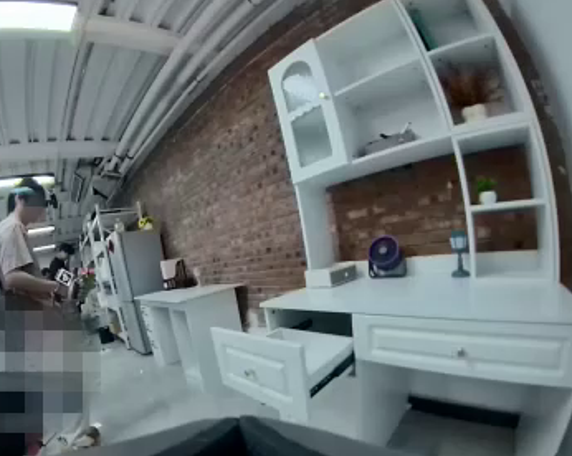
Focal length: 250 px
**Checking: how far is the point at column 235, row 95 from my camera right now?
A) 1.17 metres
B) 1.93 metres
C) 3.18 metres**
B

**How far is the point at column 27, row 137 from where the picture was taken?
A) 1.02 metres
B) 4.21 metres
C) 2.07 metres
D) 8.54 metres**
C

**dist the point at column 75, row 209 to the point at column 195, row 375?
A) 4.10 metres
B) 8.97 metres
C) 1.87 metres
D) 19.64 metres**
A

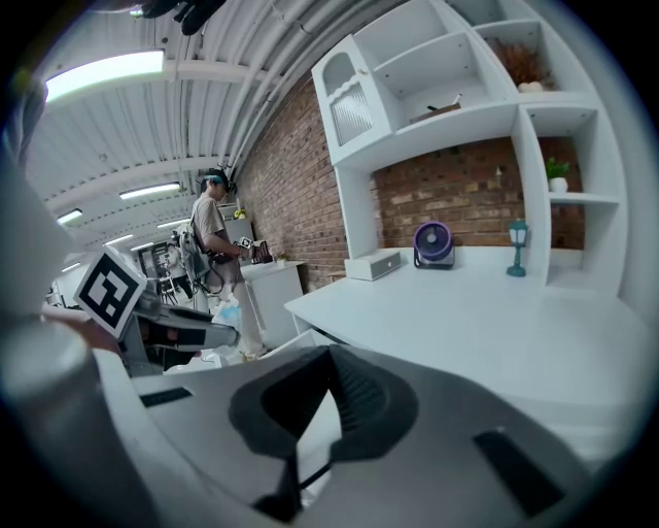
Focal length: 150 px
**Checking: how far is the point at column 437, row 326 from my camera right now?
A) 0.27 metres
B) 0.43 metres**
A

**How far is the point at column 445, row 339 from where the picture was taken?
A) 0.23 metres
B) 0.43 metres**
A

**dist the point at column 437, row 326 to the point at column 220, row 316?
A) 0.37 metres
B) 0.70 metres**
A

